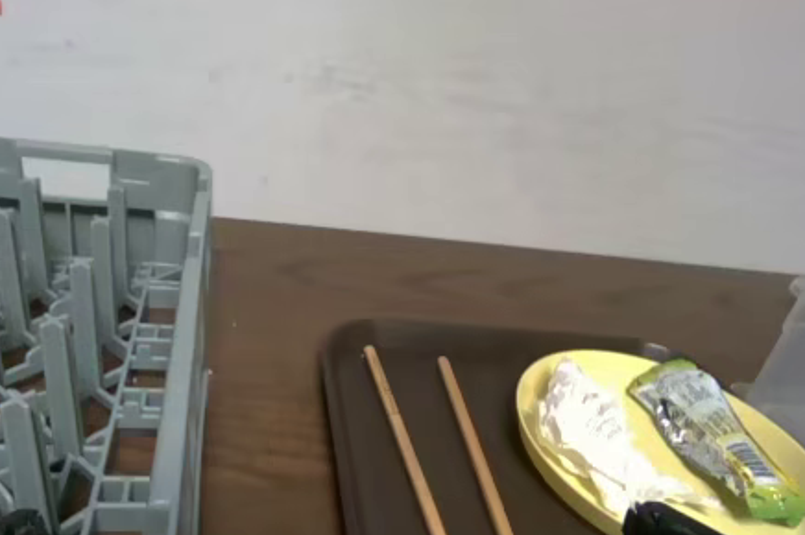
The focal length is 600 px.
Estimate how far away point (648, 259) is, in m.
0.668
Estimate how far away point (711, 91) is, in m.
0.577
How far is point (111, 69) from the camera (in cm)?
52.3
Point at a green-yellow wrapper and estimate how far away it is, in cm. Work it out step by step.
Pixel: (672, 390)
Opposite edges: (655, 367), (784, 522)
Size in pixels = √((784 - 655)² + (522 - 367)²) = 202 px
Real size ≈ 12.2 cm
Depth = focal length · real size / size in pixels = 600 · 12.2 / 202 = 36.2 cm
